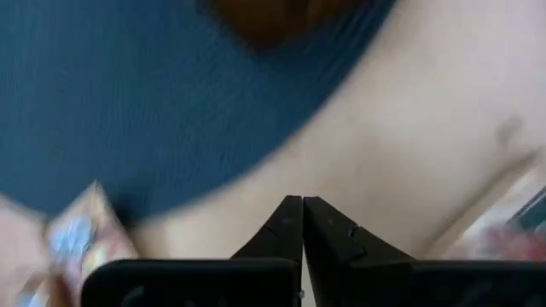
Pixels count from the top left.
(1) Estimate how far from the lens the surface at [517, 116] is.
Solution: roughly 10.0 cm
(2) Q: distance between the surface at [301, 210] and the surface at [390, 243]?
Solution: roughly 4.9 cm
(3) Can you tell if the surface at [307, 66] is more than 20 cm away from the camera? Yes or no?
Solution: no
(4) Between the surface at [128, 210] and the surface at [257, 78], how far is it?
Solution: roughly 10.6 cm
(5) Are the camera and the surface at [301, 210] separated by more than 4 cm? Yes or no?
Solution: yes
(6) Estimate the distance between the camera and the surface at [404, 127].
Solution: roughly 11.3 cm
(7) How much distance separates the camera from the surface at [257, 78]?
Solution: roughly 13.7 cm
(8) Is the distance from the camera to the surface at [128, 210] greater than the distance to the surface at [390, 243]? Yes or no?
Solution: yes
